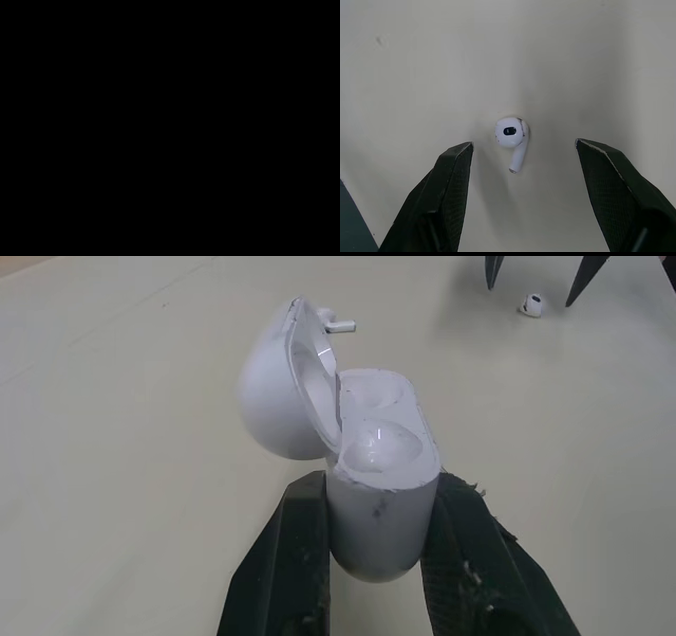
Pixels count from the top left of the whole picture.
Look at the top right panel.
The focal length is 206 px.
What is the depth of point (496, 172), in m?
0.113
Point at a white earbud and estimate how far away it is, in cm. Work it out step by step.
Location: (511, 133)
Edges: (512, 117), (512, 172)
Span in the image = 172 - 117 = 55 px
Actual span ≈ 3.0 cm
Distance = focal length · actual span / span in the image = 206 · 3.0 / 55 = 11.2 cm
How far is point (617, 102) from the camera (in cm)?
10.1
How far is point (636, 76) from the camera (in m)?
0.098
